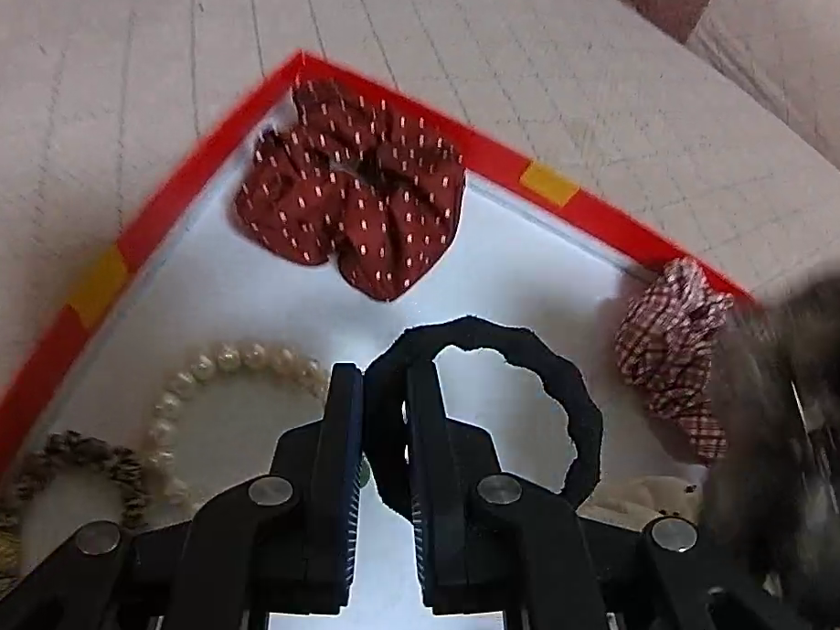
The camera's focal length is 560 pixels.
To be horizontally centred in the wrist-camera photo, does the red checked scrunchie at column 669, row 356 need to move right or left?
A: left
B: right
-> A: left
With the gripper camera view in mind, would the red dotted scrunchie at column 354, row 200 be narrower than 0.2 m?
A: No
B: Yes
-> B: Yes
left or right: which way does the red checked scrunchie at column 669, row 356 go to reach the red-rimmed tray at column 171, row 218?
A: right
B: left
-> B: left
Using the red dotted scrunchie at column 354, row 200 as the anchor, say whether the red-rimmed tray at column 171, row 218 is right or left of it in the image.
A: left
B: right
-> A: left
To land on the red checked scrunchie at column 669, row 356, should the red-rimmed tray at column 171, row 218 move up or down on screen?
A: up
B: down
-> B: down
